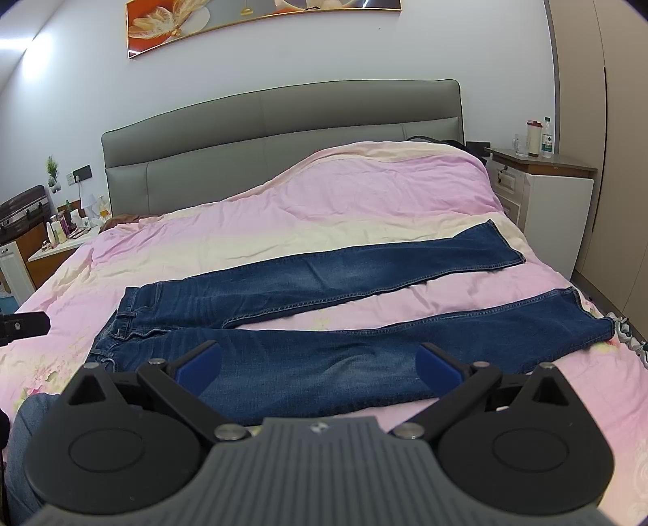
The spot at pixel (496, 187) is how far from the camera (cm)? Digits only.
133.0

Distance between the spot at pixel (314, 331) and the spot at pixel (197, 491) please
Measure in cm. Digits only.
47.4

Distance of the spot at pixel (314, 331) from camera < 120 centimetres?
yes

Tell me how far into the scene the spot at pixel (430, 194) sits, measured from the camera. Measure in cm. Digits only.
92.8

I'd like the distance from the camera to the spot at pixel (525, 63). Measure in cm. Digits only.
114.5

